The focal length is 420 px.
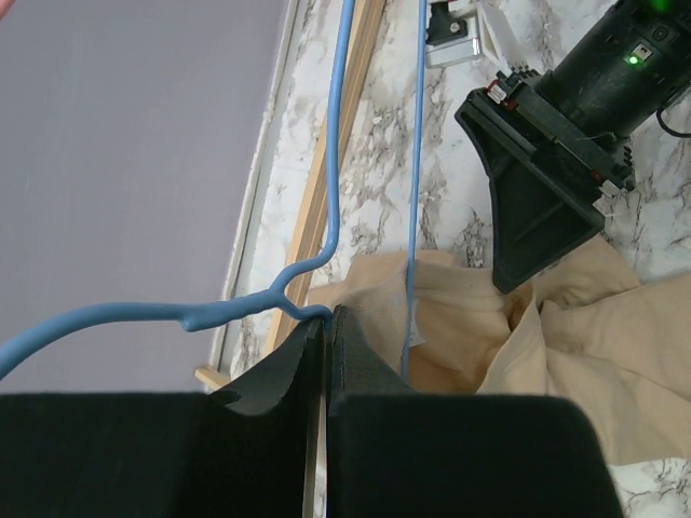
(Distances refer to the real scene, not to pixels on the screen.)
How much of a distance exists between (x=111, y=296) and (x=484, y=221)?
427mm

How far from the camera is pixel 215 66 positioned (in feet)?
1.686

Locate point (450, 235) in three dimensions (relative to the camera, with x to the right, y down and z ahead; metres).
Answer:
(0.109, -0.031, 0.455)

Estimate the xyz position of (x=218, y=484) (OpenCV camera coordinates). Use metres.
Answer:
(-0.011, 0.019, 0.036)

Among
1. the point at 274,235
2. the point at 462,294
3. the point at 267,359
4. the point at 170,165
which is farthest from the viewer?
the point at 274,235

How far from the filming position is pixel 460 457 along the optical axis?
0.030m

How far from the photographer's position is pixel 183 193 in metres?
0.530

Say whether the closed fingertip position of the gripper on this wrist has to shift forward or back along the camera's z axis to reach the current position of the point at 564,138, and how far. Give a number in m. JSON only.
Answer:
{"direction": "forward", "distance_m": 0.077}

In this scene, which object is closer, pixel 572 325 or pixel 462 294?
pixel 462 294

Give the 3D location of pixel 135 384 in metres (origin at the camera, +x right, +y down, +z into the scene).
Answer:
(-0.280, 0.157, 0.550)

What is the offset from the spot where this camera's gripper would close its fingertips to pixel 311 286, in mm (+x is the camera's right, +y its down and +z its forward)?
(-42, 10, 400)

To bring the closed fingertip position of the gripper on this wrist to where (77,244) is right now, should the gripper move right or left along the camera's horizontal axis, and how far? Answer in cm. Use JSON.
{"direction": "left", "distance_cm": 27.7}

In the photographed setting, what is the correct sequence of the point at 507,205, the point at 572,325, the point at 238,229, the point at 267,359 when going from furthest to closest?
1. the point at 238,229
2. the point at 572,325
3. the point at 507,205
4. the point at 267,359

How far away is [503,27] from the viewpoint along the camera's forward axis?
0.254 metres

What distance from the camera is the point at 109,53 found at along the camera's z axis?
1.350 feet

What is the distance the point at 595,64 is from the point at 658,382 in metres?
0.273

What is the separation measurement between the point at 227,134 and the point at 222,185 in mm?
68

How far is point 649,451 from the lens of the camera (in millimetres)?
362

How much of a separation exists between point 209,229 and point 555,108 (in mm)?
470

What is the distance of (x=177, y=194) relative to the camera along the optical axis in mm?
524

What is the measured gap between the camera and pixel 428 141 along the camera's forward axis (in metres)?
0.467

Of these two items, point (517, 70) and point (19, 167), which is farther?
point (19, 167)

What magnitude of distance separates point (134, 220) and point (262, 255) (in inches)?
6.68

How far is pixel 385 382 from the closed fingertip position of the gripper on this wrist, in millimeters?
69

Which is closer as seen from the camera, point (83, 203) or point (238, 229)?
point (83, 203)

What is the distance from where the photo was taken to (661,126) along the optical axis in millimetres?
361

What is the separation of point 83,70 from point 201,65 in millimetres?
137
